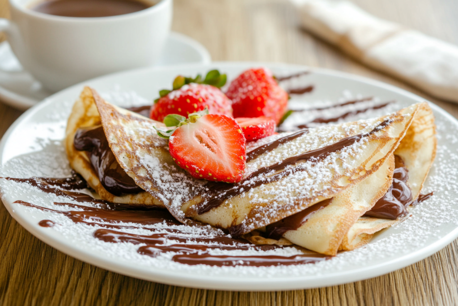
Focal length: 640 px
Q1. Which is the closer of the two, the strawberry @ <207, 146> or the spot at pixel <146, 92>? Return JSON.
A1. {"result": "strawberry @ <207, 146>"}

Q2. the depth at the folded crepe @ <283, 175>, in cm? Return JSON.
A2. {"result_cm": 32.4}

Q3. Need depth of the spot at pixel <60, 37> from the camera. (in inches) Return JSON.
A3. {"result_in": 17.6}

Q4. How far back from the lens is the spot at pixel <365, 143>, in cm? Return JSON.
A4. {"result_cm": 33.2}

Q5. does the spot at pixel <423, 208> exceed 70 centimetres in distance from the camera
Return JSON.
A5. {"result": false}

